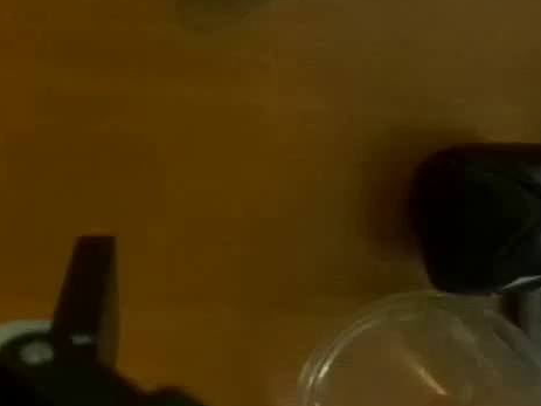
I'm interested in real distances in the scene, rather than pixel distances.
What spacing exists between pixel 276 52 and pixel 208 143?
0.04 metres

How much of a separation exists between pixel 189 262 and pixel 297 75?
0.08 meters

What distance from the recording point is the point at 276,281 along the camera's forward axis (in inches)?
12.39

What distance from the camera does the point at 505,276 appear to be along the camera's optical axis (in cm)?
29.0

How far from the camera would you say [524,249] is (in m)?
0.29

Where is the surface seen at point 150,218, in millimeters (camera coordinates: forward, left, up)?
(300, 43, -5)

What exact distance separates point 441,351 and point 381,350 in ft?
0.08

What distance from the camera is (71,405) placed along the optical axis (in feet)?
0.34

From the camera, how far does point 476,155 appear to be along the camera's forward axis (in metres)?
0.29

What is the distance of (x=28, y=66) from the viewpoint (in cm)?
28.0

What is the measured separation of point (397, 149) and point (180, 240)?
3.37 inches

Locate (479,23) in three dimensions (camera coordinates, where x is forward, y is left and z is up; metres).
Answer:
(0.316, -0.075, 0.065)

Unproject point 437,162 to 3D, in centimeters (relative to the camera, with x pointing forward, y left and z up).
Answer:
(29.9, -5.6, 1.4)

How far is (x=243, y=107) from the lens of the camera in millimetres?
300

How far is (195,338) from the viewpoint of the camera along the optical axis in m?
0.31

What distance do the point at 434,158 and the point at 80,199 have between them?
123 mm

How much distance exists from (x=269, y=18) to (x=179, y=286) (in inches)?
3.93

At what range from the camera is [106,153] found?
0.958 ft
